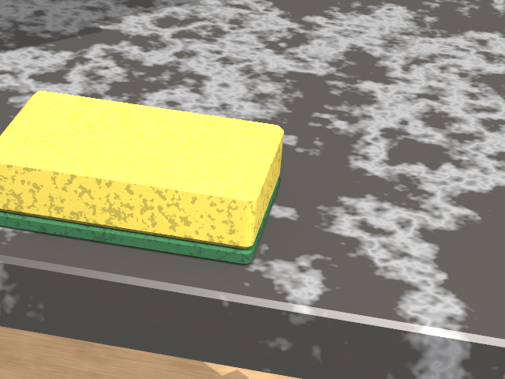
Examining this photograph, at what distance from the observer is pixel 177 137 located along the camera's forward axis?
58.6cm

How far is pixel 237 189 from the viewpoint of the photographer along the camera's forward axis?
1.808ft

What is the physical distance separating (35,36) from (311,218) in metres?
0.21

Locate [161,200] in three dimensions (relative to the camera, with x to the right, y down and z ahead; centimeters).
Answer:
(-3.3, 0.4, 55.4)

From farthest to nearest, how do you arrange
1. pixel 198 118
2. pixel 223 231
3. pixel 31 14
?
pixel 31 14, pixel 198 118, pixel 223 231

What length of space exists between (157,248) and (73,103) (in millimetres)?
79

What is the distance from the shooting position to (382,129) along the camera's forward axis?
2.226 feet

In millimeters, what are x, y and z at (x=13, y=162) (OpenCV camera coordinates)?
(-87, -10, 559)

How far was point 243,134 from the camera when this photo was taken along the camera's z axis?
593 millimetres

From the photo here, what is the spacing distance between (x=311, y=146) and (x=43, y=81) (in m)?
0.13

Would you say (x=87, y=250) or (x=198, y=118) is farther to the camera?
(x=198, y=118)

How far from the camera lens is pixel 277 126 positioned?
1.976 ft

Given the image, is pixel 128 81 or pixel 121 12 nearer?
pixel 128 81

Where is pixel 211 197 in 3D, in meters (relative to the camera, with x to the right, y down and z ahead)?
(-0.014, 0.003, 0.550)

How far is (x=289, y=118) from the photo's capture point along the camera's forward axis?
680mm

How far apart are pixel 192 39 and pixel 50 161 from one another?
0.21 meters

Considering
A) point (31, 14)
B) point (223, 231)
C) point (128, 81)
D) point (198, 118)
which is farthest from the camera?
point (31, 14)

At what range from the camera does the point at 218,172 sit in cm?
56.2

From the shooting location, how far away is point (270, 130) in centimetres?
59.8

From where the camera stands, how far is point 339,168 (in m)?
0.64

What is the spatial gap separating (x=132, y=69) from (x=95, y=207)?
0.554 feet

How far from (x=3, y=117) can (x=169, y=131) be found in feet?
0.33

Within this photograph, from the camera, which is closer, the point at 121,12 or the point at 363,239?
the point at 363,239
